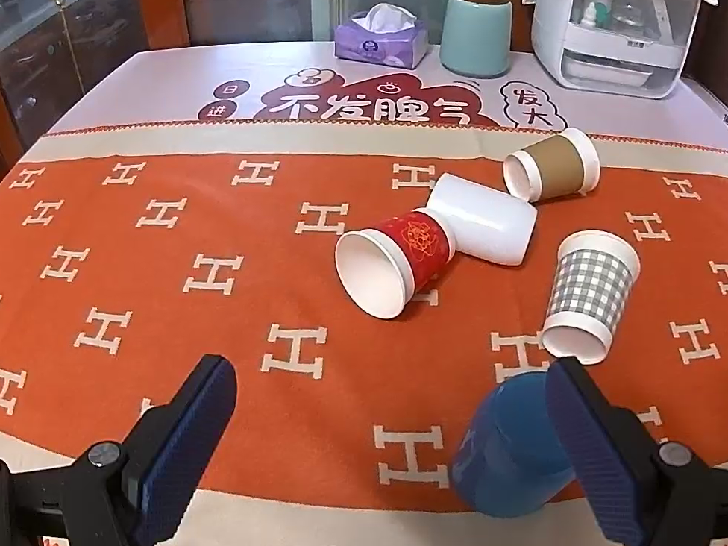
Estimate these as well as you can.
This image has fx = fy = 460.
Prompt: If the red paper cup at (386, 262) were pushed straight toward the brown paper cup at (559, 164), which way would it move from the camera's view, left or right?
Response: right

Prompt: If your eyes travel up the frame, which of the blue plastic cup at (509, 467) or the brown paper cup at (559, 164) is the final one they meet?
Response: the brown paper cup

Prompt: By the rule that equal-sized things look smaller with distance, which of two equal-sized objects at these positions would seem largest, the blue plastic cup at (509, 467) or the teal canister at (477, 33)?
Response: the blue plastic cup

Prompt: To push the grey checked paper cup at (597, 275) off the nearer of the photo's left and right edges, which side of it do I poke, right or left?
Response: left

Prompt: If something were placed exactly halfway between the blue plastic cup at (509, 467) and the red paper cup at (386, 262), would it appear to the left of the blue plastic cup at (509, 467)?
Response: yes

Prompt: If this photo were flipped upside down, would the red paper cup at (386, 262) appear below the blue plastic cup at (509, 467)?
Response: yes

